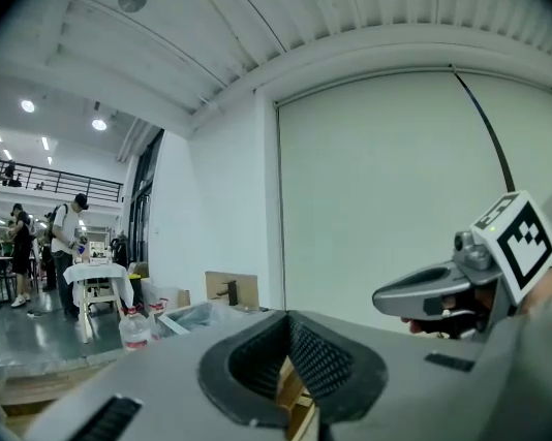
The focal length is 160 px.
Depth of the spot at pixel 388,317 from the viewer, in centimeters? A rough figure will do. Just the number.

72

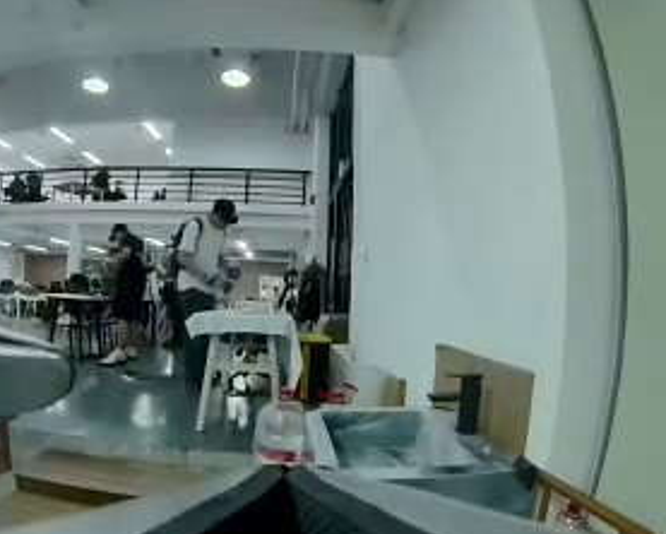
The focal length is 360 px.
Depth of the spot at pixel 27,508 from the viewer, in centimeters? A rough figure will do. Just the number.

112

